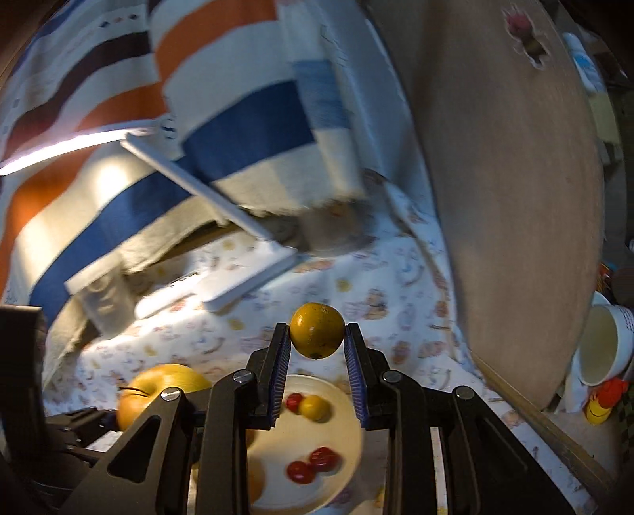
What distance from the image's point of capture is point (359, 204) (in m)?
0.280

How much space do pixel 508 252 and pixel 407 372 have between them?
19.6 centimetres

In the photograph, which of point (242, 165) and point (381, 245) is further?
point (381, 245)

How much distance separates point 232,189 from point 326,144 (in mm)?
116

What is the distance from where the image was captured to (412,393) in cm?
6.5

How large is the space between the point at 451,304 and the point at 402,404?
242mm

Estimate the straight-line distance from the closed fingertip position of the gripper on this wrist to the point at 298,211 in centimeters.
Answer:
12.3

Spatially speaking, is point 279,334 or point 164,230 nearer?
point 279,334

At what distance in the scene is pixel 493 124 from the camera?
134 mm

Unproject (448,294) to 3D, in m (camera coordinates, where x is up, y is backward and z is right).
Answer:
(-0.032, -0.257, 0.155)

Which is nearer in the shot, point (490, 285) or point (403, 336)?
point (490, 285)

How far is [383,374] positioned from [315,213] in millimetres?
223

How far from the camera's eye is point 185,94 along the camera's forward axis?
17.4cm

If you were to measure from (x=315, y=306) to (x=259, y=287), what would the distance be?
6.25 inches

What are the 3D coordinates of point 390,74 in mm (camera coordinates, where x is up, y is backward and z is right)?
(237, -220, 90)

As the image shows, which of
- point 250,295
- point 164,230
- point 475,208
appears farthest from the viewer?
point 164,230

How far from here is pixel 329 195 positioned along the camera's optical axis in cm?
20.4

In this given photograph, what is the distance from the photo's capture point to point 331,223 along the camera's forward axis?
0.899 ft

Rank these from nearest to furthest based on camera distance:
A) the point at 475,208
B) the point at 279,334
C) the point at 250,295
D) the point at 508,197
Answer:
the point at 279,334 < the point at 508,197 < the point at 475,208 < the point at 250,295

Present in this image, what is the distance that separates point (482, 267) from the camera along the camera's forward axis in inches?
8.37

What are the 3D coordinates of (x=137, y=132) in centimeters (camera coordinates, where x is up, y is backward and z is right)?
(14.0, -17.1, -18.6)

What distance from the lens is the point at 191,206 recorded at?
319 millimetres

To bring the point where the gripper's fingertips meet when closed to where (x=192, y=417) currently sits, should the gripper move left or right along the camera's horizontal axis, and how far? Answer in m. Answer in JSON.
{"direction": "left", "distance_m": 0.042}

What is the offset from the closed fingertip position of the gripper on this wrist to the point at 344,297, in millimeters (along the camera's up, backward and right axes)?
(1, -149, 30)

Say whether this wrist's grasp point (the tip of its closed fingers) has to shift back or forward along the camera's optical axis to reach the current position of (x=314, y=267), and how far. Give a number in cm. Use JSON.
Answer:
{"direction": "forward", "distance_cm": 14.6}

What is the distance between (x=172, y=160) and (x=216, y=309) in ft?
0.554

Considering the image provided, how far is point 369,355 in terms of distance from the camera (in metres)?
0.091
